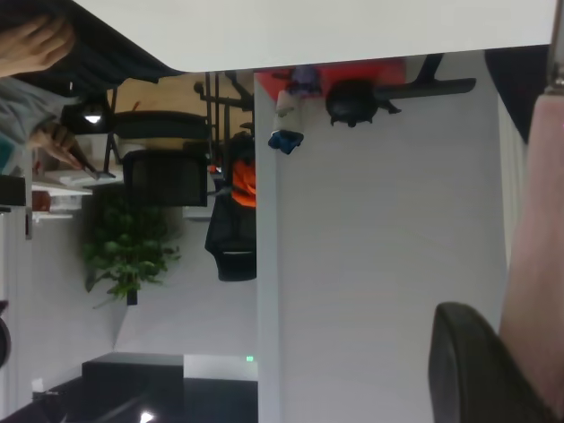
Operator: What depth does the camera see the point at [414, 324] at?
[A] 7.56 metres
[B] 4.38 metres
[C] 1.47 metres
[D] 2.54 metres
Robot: C
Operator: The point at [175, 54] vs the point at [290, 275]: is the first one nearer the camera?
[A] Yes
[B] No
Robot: A
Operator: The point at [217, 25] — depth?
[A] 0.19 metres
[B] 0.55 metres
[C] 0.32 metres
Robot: B
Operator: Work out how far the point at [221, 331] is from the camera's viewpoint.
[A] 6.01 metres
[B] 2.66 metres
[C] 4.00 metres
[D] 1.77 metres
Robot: A
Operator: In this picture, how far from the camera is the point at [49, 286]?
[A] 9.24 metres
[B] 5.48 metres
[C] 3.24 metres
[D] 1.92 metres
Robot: B
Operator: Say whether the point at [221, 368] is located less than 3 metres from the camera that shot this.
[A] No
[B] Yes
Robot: A
